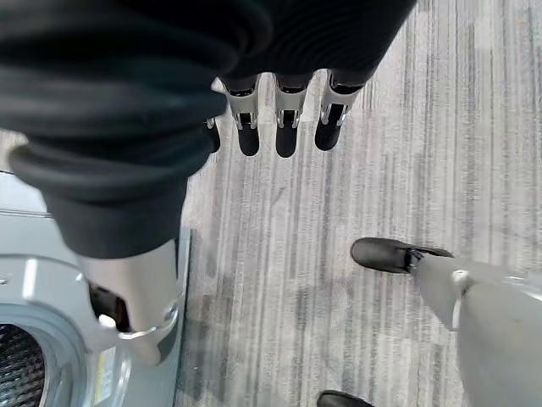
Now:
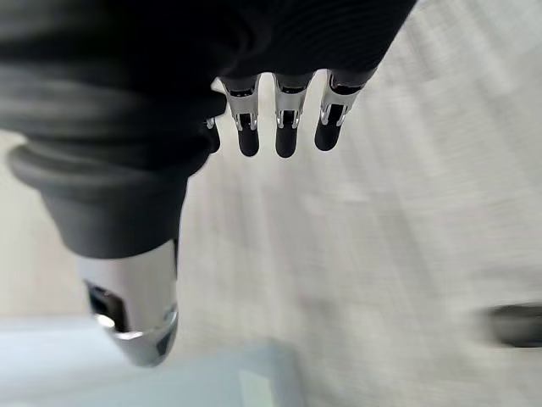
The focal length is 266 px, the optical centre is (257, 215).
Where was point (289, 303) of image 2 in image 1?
[229, 200]
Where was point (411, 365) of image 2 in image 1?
[316, 266]
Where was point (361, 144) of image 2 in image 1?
hidden
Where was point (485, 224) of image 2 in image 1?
[421, 164]
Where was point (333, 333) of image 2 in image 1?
[261, 232]
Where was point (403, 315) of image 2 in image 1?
[324, 227]
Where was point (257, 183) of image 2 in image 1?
hidden
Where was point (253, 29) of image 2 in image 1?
on the gripper
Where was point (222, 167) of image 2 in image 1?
hidden
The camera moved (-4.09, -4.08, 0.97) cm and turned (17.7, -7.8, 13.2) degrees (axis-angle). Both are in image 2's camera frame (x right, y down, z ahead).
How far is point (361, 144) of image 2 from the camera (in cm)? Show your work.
Match in image 1: hidden, so can't triangulate
Depth by eye ≈ 68.2 cm
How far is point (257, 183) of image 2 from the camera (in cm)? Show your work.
Match in image 1: hidden, so can't triangulate
Depth by eye ≈ 82.3 cm
